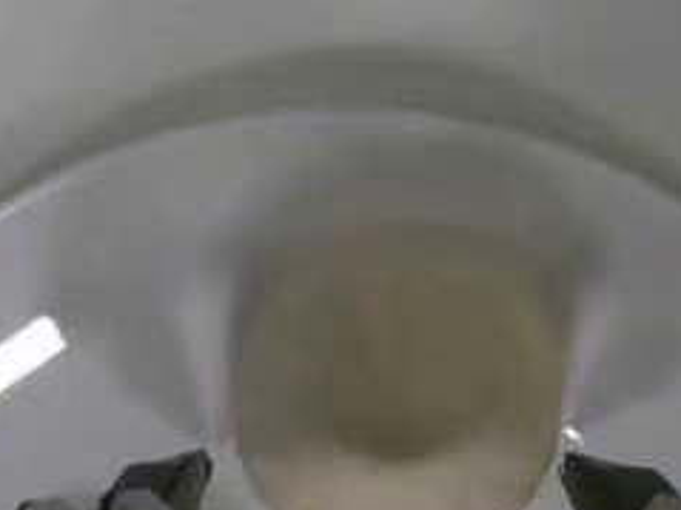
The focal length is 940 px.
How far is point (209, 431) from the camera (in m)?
0.24
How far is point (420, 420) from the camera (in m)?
0.23
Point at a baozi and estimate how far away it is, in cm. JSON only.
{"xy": [391, 366], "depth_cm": 23.2}
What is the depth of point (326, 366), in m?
0.23
